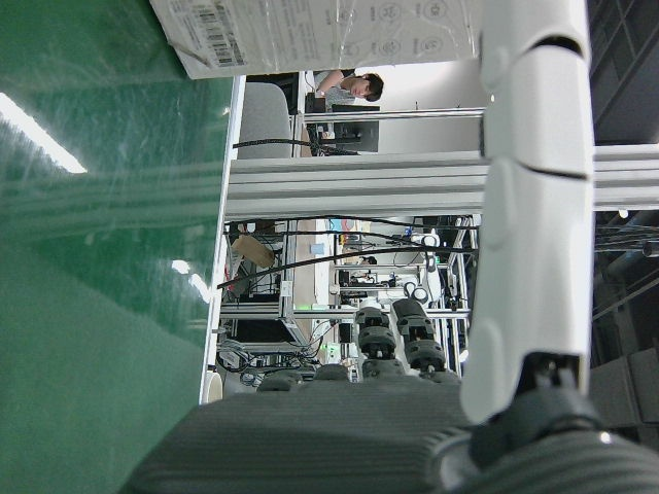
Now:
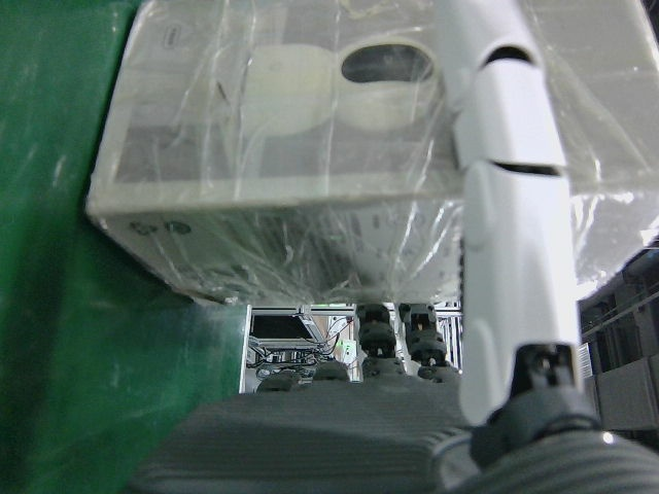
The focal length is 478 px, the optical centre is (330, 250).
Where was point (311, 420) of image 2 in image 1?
on the gripper
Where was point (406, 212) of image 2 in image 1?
moved
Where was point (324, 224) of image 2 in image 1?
moved
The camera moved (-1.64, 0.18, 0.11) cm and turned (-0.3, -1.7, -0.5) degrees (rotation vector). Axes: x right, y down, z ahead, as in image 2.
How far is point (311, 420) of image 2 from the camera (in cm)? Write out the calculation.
Match in image 1: it moves with the camera, so can't triangulate
Depth by eye ≈ 8.9 cm
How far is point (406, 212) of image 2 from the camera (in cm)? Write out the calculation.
Match in image 1: it moved, so can't triangulate
Depth by eye ≈ 10.4 cm
